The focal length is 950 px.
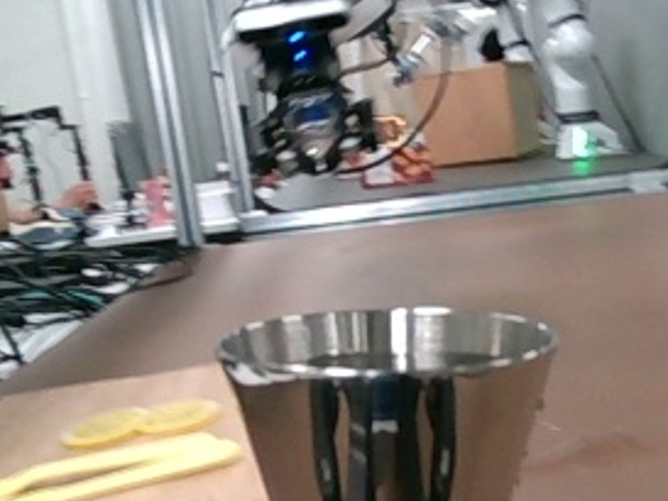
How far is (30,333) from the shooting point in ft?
3.924

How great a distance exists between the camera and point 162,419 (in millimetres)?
636

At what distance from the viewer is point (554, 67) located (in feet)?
9.791

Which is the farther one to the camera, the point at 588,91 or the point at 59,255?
the point at 588,91

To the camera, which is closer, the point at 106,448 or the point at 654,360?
the point at 106,448

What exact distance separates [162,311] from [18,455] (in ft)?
1.909

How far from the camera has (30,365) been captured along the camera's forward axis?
3.192 ft

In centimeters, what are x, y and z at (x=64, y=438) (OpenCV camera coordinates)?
(-17.1, 12.2, 62.6)

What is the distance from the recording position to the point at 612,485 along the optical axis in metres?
0.469

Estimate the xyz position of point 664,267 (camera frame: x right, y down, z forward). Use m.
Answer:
(0.368, 0.018, 1.024)

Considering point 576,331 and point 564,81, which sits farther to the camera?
point 564,81

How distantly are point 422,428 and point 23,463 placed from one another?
21.13 inches

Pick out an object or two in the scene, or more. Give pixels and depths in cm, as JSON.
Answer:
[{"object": "jigger", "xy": [385, 438], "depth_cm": 10.7}]

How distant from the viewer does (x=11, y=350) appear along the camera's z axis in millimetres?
1047

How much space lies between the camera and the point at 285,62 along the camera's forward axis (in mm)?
893

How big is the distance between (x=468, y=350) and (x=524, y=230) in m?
1.363

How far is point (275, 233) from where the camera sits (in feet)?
7.900

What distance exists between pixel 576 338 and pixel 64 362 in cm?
50.6
